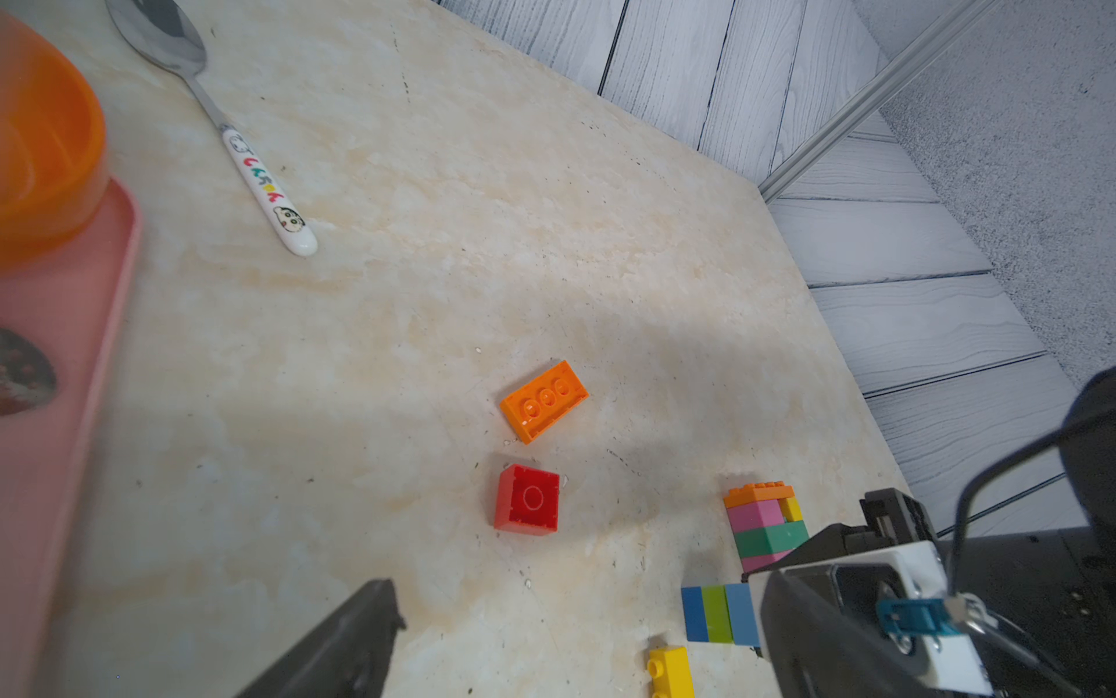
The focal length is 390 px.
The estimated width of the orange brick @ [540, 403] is 3 centimeters.
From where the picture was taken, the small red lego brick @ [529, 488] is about 23 centimeters away.
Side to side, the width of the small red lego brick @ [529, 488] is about 4 centimeters.
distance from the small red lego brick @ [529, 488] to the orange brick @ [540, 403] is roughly 6 centimeters
